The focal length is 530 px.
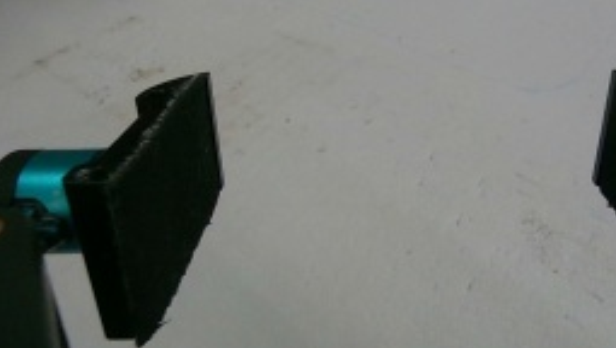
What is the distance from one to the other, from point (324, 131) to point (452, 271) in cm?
10.6

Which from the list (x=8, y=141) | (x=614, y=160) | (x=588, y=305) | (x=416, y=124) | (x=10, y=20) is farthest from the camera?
(x=10, y=20)

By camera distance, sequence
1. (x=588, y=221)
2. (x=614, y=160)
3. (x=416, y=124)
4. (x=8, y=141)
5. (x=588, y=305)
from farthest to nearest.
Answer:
(x=8, y=141) > (x=416, y=124) > (x=588, y=221) > (x=588, y=305) > (x=614, y=160)

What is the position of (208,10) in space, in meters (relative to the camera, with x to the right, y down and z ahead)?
(-0.072, -0.120, 0.388)

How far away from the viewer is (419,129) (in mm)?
277

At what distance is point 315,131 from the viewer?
11.16 inches

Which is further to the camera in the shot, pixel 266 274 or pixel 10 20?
pixel 10 20

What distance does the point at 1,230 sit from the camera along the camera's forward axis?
69 millimetres

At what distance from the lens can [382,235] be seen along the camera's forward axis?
0.231 metres

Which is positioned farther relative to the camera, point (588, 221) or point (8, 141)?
point (8, 141)

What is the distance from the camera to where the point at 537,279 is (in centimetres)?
20.7

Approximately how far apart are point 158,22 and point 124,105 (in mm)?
95

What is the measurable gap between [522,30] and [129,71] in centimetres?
25.9

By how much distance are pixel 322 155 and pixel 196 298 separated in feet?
0.304

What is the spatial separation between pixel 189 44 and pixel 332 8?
10.4 cm

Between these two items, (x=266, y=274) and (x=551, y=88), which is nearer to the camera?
(x=266, y=274)

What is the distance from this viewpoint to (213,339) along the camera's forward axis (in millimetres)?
207

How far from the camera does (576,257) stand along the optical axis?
212 mm

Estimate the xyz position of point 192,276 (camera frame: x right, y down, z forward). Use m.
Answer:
(-0.047, 0.042, 0.228)

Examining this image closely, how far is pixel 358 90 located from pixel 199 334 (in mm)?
162

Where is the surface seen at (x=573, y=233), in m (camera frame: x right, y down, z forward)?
(0.116, 0.026, 0.220)

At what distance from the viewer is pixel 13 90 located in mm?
336

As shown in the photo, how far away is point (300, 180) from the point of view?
0.259 m
